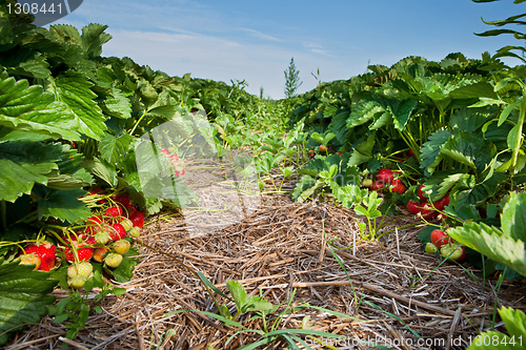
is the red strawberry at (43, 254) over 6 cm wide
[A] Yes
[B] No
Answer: B
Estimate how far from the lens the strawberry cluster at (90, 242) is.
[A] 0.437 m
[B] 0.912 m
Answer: A
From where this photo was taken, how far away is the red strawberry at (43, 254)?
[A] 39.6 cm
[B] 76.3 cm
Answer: A
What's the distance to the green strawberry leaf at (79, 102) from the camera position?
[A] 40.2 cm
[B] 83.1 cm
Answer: A
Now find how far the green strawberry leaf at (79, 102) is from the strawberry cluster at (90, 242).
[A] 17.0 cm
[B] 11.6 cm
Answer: A
